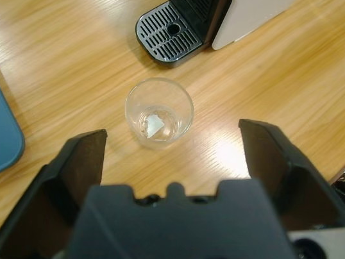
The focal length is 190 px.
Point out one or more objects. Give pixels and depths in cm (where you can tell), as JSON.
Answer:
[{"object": "clear glass tumbler", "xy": [160, 112]}, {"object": "wooden table", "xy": [294, 74], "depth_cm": 32.5}, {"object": "white coffee machine", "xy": [248, 4], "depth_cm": 24.2}]

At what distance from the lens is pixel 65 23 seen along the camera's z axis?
0.29 m

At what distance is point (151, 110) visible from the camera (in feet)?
0.93

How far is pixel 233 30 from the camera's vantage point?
282 millimetres

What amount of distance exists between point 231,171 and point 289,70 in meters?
0.20

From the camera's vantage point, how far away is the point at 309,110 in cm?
31.4

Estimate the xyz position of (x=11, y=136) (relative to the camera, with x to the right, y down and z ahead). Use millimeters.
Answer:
(-215, 9, 250)

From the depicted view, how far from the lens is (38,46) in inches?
11.11

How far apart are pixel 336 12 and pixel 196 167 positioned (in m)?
0.40

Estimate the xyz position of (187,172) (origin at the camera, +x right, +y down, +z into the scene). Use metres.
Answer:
(0.022, 0.062, 0.271)

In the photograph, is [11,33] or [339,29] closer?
[11,33]

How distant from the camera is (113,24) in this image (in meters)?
0.30

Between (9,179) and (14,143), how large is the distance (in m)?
0.05

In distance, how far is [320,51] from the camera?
13.43 inches

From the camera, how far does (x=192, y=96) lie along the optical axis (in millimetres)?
296

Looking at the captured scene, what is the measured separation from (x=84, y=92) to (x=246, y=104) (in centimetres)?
24.3

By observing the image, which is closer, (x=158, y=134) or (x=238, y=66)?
(x=158, y=134)

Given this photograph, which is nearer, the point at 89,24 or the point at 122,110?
the point at 122,110
